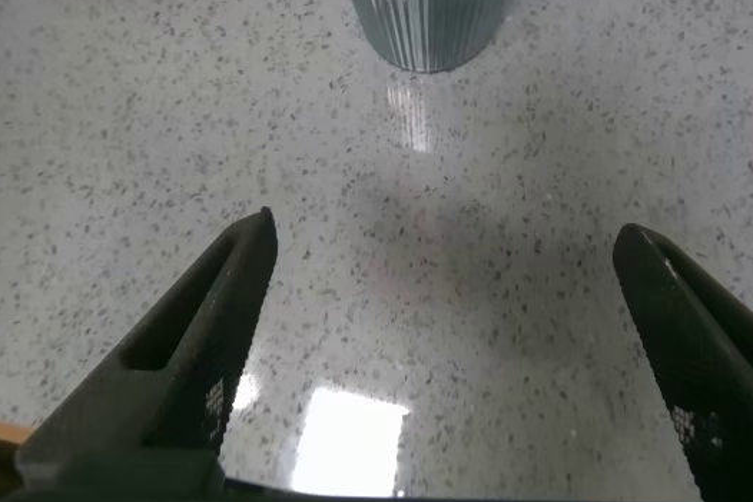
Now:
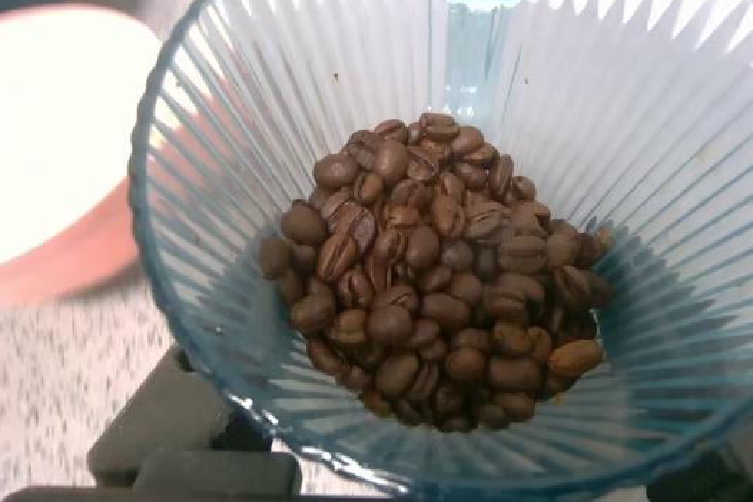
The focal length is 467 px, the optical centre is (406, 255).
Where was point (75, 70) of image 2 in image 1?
out of view
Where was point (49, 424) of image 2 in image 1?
[110, 18]
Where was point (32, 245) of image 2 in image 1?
out of view
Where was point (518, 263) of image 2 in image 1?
out of view
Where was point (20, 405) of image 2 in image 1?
[82, 7]
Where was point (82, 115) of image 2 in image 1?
out of view
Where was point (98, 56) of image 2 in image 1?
out of view
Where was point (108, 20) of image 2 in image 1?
out of view
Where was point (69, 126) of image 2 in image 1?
out of view
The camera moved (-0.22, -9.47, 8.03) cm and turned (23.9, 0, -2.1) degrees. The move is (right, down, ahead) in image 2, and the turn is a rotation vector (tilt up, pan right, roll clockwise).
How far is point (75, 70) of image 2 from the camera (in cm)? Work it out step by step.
Same point in image 1: out of view, so can't triangulate
Depth ≈ 23.9 cm
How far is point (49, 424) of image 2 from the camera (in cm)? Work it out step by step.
Same point in image 1: (110, 18)
Lens distortion: small
Corrected for the turn = (110, 18) rotated by (-23.9, 0, 2.1) degrees = (147, 221)
Parallax in y = 221 − 424 = -203 px
Pixels from centre = 221 − 255 = -34 px
Depth = (focal length × move down − pixels from centre × move ahead) / parallax = (467 × (-9.47) − (-34) × 8.03) / (-203) = (-4422.49 − (-273.02)) / (-203) = -4149.47 / (-203) = 20.4 cm
